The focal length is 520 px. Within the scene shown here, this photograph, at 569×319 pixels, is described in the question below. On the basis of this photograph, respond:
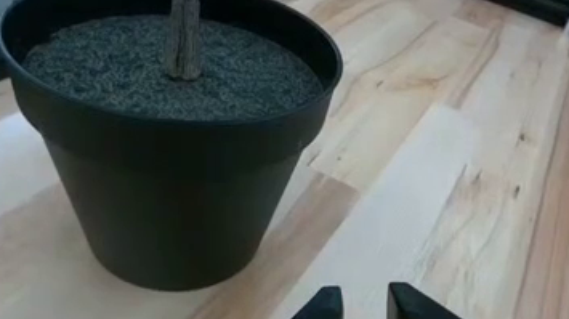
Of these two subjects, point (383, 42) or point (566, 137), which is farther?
point (383, 42)

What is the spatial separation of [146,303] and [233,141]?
0.099 meters

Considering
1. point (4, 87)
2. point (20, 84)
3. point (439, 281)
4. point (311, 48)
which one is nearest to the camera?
point (20, 84)

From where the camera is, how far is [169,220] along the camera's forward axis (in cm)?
19.0

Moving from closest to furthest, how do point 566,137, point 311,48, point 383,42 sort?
point 311,48
point 566,137
point 383,42

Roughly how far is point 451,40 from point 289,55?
354mm

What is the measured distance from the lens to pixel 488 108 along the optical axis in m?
0.429

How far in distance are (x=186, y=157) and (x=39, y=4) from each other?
10.0 cm

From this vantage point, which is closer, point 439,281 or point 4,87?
point 439,281

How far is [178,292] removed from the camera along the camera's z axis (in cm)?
22.9

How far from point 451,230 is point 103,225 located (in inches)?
7.52

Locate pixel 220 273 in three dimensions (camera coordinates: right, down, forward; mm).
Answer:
(-28, 51, 229)

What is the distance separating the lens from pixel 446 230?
0.294 m

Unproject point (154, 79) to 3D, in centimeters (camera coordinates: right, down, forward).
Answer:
(-4.9, -3.0, 20.4)

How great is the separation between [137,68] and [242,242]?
8.1cm

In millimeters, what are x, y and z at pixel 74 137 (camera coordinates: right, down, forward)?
(-64, -6, 164)

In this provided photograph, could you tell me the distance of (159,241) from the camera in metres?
0.200

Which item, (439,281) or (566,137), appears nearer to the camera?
(439,281)

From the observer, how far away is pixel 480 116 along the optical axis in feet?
1.365

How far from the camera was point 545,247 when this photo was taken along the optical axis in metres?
0.295

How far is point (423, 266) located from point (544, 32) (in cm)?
47.2

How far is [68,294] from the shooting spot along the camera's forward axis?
0.720 ft

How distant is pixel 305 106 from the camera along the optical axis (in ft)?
0.579
